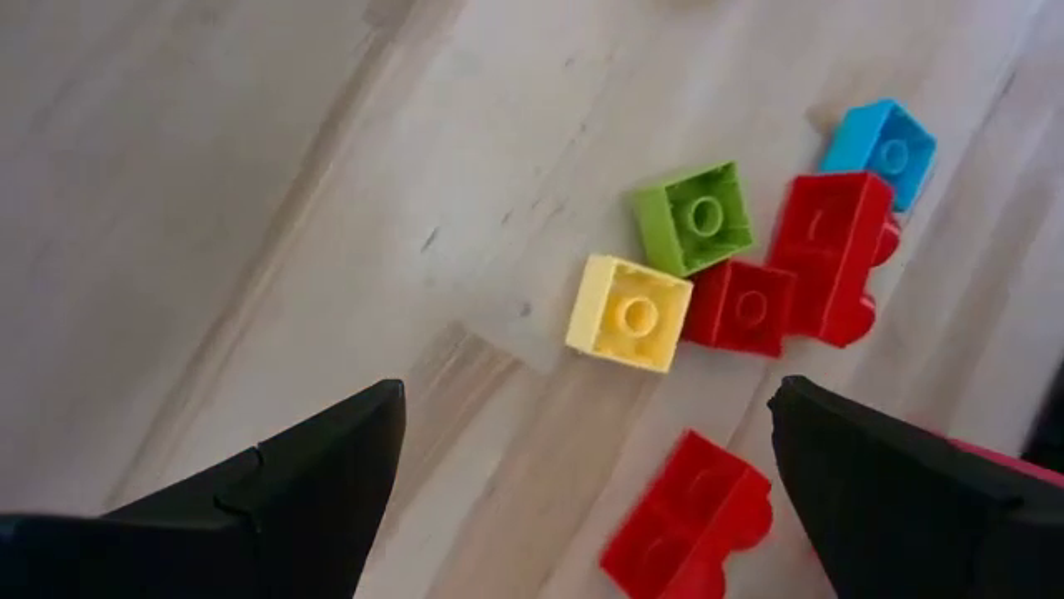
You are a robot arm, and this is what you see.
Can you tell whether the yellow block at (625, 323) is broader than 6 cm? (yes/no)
No

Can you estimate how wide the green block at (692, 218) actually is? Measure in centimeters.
3.6

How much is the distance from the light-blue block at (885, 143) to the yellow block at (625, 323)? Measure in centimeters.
12.7

